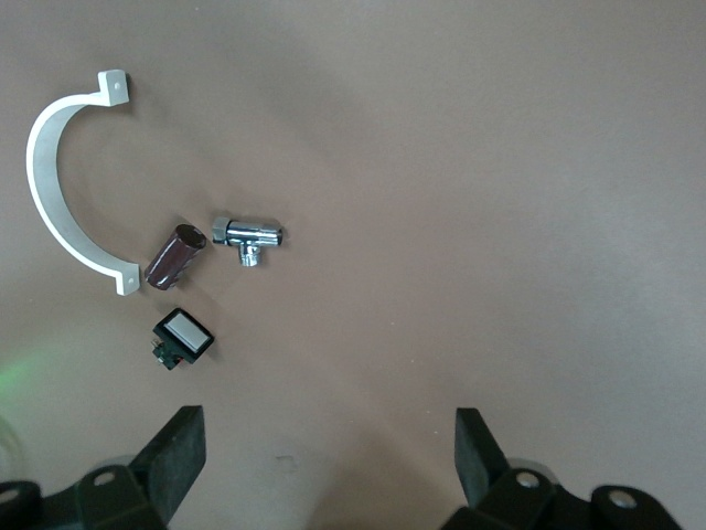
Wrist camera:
**Question:** Could you tell me how far apart the brown cylinder at pixel (175, 255) and the surface at (18, 107) really are, in centimeters? Answer in a sentence.
**Answer:** The distance is about 19.5 cm.

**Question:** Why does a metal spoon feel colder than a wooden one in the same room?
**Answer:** Metal conducts heat away from your hand faster than wood does.

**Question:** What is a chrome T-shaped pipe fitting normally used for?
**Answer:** Joining or branching water pipes

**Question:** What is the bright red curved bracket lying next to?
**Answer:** The curved bracket is white, not red, and one end of it lies next to a dark brown cylinder.

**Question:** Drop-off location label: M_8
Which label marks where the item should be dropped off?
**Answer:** The item should be dropped off at the location labelled M_8.

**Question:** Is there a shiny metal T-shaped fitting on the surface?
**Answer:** Yes, a shiny metal T-shaped fitting is lying on the surface.

